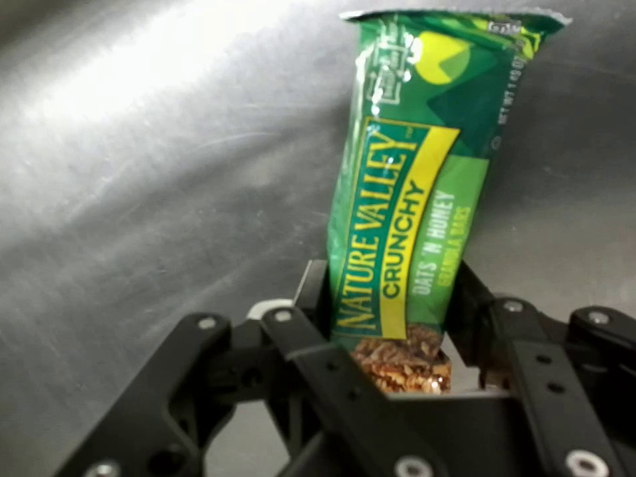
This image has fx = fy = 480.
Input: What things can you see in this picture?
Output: I can see a green granola bar packet, black gripper fingers and a grey metal surface.
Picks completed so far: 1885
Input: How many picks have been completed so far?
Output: So far, 1885 picks have been completed.
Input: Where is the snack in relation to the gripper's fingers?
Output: The snack is between the gripper's black fingers.
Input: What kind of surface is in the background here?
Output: A scuffed, shiny metal surface
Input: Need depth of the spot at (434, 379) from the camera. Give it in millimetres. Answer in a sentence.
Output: The z-distance from the camera to the spot at (434, 379) is 145 millimeters.
